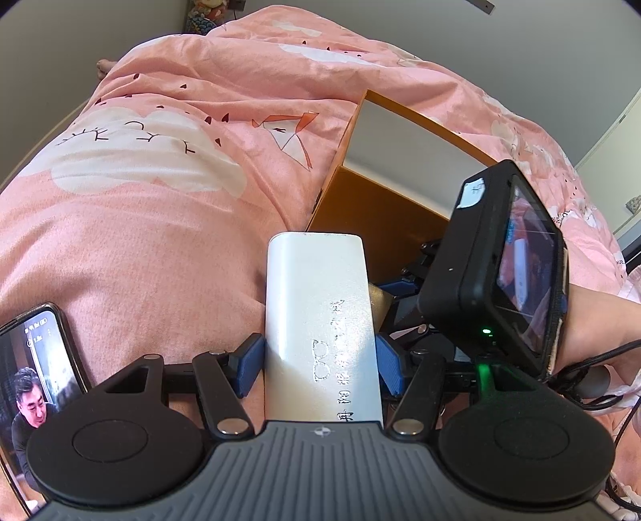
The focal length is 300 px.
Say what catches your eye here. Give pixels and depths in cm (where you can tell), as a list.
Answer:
- pink quilt [160,221]: 14.6 cm
- white glasses case [321,321]

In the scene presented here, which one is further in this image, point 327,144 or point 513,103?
point 513,103

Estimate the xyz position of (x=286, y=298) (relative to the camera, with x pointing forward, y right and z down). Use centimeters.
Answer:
(15.1, -1.8, 1.5)

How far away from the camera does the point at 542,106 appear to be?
62.92 inches

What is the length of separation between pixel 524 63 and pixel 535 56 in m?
0.118

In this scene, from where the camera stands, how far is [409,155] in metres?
0.392

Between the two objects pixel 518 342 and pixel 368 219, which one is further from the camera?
pixel 368 219

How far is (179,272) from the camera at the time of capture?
131 mm

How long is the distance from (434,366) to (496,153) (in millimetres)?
602

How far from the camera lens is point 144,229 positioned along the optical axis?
133 millimetres

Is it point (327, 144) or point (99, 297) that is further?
point (327, 144)

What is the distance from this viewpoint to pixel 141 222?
0.445 feet

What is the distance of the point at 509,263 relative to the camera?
4.14 inches

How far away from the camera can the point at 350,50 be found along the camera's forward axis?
2.167 feet

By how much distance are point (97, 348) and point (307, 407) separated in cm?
9.6

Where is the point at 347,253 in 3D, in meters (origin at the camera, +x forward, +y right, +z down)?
(0.166, 0.014, -0.009)

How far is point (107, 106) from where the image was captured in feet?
0.748

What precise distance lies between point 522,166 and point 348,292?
0.791 meters
